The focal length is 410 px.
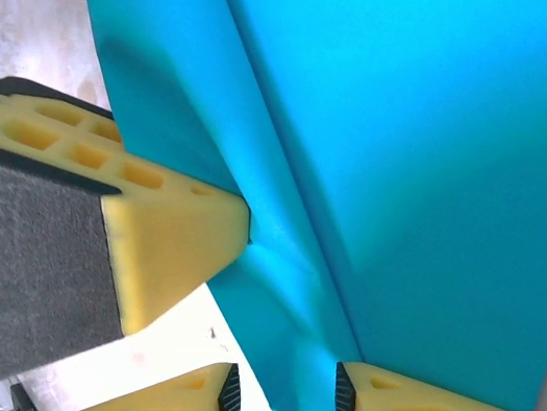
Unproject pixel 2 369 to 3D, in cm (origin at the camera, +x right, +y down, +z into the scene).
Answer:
(-5.9, 3.6, 8.9)

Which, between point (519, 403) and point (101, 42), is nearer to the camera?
point (519, 403)

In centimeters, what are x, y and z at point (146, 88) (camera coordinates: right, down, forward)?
(-3.2, -2.9, 10.6)

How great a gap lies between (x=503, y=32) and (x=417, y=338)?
56mm

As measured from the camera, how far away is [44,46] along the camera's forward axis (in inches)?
9.14

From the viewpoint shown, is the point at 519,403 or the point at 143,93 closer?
the point at 519,403

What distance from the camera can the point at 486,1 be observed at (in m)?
0.064

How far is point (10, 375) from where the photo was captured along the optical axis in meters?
0.090

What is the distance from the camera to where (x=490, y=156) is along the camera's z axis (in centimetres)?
6.6

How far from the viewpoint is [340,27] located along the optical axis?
8.4 centimetres

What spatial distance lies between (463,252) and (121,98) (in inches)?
3.45

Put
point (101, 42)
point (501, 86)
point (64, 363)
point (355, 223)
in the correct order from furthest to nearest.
point (64, 363), point (101, 42), point (355, 223), point (501, 86)

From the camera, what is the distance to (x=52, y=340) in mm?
88

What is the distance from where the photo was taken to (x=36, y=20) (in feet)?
0.776

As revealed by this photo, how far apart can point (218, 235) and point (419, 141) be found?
0.167 feet

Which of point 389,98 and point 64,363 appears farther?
point 64,363

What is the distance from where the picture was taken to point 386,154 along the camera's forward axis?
0.264 feet

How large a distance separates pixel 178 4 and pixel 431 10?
0.059 meters

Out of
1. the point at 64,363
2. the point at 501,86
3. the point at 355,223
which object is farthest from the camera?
the point at 64,363

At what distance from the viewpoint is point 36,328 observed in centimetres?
8.6

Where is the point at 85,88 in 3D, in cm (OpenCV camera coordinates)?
(-8.7, -5.4, 19.5)

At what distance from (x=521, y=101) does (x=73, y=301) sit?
0.297 ft
